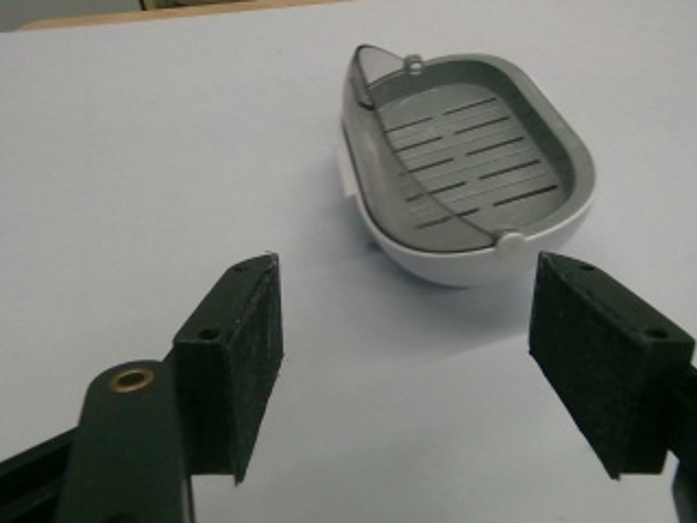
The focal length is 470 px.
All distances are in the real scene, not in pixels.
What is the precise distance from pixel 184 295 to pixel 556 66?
29.8cm

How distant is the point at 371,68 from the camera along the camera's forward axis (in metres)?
0.225

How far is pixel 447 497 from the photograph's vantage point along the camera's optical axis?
0.145m

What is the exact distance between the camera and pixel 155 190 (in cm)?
23.8

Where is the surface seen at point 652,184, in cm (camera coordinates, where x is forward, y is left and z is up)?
(24.8, -16.2, 4.1)

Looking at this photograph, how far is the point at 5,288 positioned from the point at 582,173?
232mm

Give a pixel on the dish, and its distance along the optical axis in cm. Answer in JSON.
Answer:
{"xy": [467, 173], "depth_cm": 19.6}

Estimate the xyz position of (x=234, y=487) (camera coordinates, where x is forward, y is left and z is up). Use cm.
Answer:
(14.7, 3.6, -7.0)

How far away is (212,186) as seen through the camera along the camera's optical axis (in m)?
0.241

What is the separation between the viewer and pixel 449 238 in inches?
6.44

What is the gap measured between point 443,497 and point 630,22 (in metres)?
0.418

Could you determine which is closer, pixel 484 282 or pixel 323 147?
pixel 484 282

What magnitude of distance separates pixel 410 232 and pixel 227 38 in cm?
26.3

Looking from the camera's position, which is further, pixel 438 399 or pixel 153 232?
pixel 153 232

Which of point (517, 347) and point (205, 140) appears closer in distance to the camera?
point (517, 347)

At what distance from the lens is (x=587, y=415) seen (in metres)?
0.082

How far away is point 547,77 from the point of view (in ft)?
1.053

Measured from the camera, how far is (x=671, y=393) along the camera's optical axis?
6.8 centimetres
